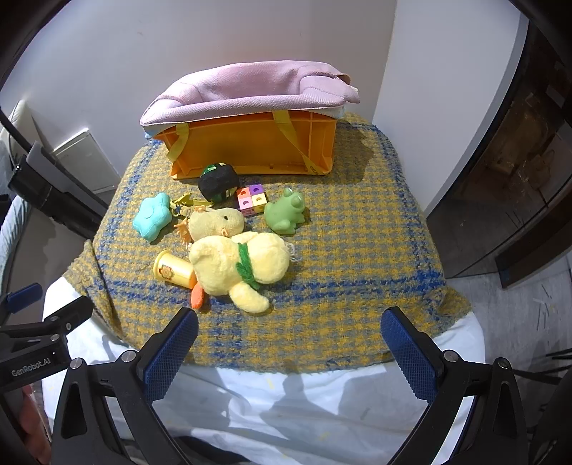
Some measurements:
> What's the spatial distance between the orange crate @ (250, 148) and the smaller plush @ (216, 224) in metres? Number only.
0.138
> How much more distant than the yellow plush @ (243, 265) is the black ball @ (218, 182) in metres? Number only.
0.055
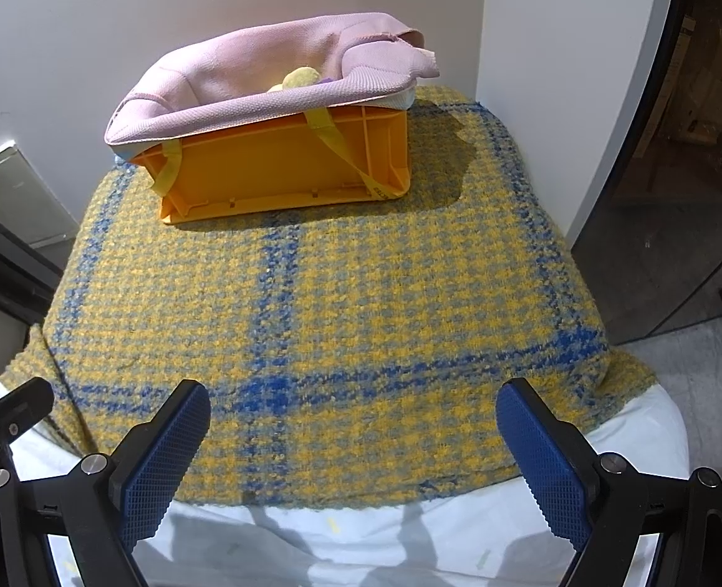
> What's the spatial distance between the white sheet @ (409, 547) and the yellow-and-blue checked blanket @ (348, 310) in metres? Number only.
0.203
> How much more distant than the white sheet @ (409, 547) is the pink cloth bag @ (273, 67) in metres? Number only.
0.174
